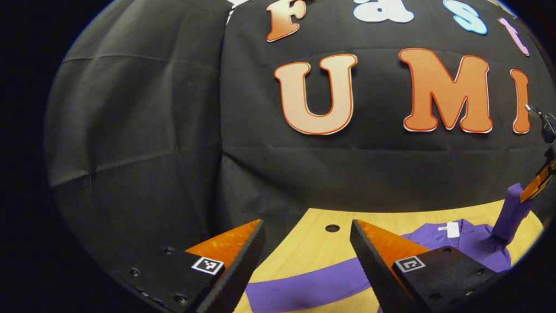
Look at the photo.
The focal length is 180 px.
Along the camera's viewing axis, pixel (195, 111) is 75 cm out.
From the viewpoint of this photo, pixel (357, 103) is 57 cm away.
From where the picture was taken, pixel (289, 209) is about 89 cm away.
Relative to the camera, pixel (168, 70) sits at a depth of 57 cm.
